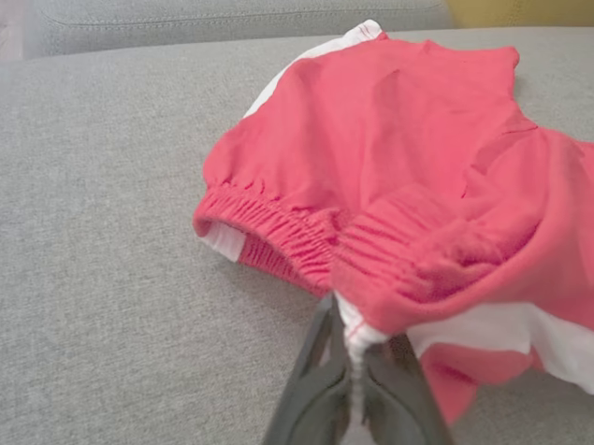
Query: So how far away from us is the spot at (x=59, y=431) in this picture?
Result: ~16.1 cm
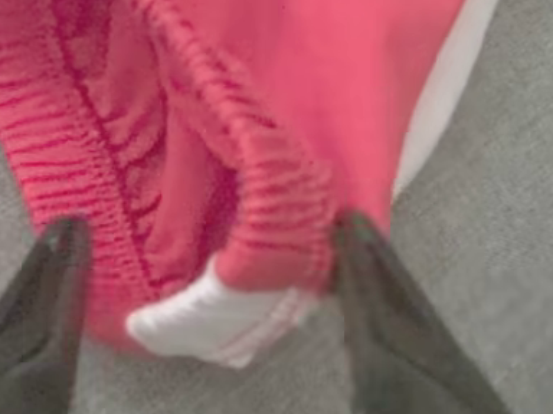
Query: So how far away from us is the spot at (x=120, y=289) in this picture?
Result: ~11.3 cm
